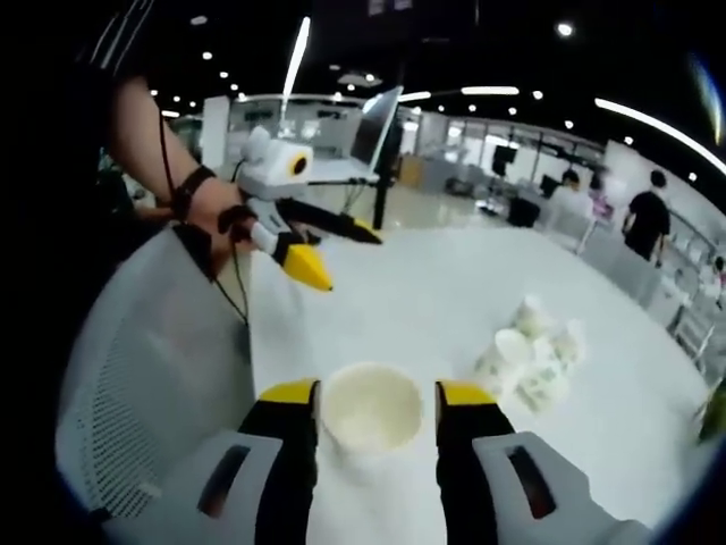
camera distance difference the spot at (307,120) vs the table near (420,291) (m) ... 4.560
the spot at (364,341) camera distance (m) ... 0.313
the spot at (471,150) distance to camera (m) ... 4.837
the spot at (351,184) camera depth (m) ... 0.533
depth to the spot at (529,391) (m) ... 0.228
